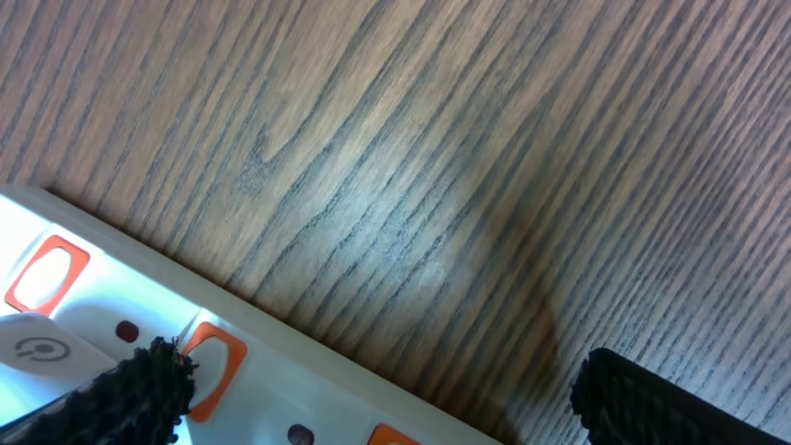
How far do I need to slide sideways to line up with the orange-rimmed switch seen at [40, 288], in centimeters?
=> left 10.0
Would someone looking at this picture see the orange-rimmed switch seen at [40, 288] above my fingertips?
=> yes
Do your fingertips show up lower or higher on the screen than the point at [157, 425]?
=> higher
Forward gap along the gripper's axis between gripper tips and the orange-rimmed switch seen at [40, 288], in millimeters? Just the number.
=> 22
